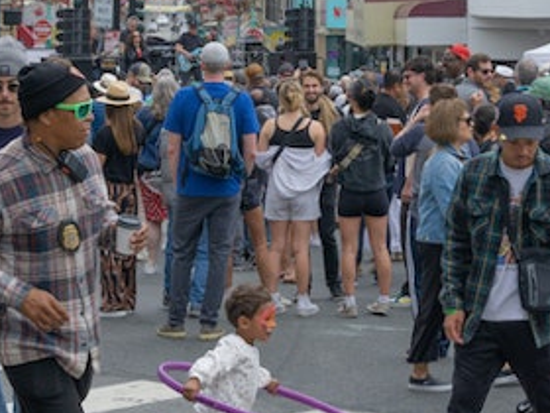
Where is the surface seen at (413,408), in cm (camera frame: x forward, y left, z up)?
(1086, -87, -126)

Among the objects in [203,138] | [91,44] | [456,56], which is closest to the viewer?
[203,138]

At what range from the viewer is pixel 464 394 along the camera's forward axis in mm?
8167

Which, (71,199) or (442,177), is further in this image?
(442,177)

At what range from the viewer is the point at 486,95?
54.6ft

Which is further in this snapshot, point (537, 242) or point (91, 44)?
point (91, 44)

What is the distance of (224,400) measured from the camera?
780 centimetres

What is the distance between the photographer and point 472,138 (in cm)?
1288

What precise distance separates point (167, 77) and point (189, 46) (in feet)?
65.0

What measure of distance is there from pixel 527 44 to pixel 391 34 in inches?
242

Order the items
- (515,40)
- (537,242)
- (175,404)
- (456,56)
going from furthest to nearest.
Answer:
1. (515,40)
2. (456,56)
3. (175,404)
4. (537,242)

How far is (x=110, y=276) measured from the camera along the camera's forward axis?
14.3 meters

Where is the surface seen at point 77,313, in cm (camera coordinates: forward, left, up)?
(676, 77, -42)

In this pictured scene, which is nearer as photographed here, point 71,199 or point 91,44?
point 71,199

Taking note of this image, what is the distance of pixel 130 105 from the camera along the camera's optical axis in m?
14.3

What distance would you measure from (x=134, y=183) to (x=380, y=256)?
244 cm

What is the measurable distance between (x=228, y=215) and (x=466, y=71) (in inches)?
209

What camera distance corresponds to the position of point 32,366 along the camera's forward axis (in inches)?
263

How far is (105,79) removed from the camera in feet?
49.0

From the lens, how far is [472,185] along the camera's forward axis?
8.48 meters

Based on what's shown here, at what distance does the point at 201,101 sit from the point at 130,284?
2.16 m

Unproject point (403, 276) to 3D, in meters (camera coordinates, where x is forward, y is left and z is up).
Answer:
(17.10, -1.27, -0.69)

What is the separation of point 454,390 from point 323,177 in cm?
593
